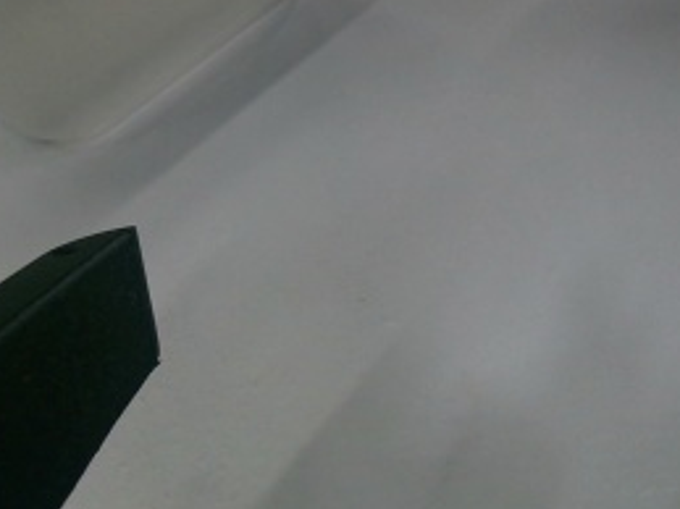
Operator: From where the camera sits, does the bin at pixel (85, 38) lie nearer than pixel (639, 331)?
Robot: No.
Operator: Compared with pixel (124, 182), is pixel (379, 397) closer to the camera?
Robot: Yes.
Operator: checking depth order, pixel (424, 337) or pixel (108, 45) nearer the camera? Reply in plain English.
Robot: From the camera's viewpoint, the closer of pixel (424, 337) and pixel (108, 45) is pixel (424, 337).
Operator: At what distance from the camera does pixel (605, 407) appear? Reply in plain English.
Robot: Seen from the camera, pixel (605, 407) lies at a depth of 4.9 in.
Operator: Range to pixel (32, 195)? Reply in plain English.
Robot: Relative to the camera, pixel (32, 195) sits at a depth of 8.1 in.
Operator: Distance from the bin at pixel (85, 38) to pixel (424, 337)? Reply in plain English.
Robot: The straight-line distance between pixel (424, 337) and the bin at pixel (85, 38) is 5.7 in.
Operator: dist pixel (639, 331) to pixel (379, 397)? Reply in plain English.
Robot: Straight-line distance, pixel (639, 331) to pixel (379, 397): 2.6 in.
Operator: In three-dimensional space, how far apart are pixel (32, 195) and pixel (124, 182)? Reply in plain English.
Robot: The actual distance between pixel (32, 195) and pixel (124, 182) is close to 1.3 in.
